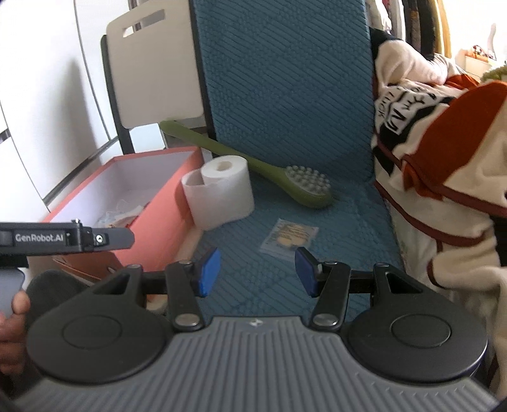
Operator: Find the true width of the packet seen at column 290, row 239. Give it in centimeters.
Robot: 7.6 centimeters.
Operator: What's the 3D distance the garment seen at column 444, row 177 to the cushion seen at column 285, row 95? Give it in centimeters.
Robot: 34.2 centimeters.
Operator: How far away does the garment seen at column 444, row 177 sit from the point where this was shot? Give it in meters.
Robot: 0.223 meters.
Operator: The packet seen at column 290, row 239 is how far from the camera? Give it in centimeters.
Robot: 40.2 centimeters.
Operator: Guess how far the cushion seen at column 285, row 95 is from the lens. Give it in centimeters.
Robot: 44.8 centimeters.
